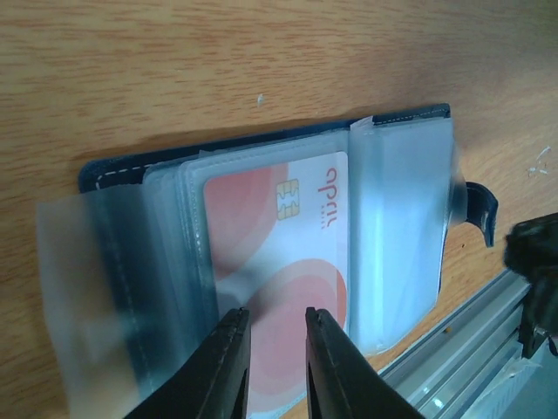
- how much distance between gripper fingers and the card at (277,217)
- 31mm
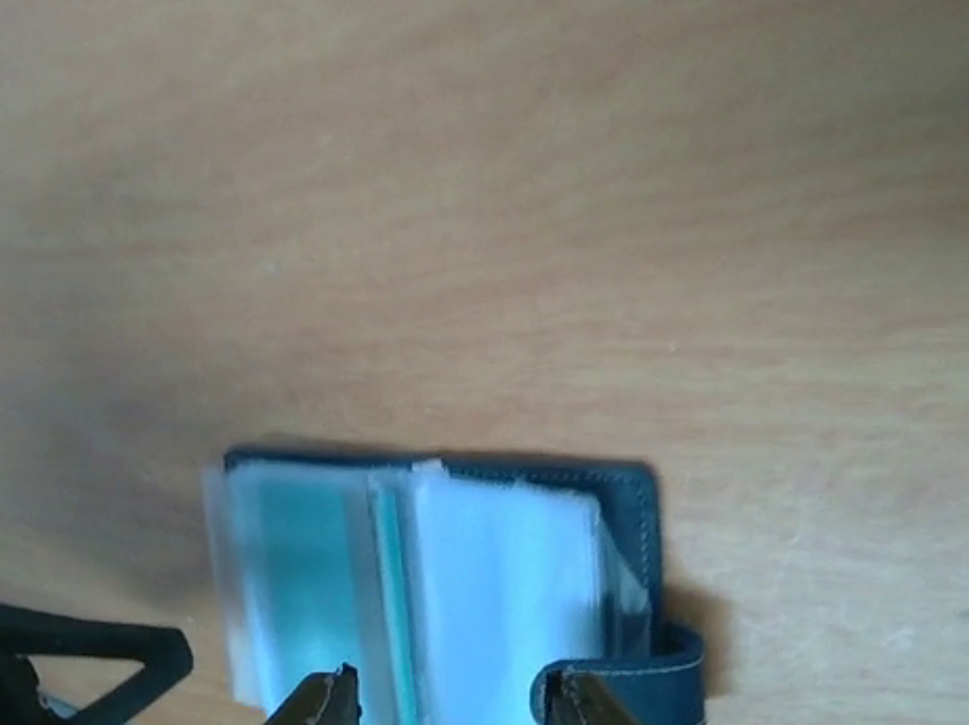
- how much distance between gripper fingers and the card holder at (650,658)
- 116mm
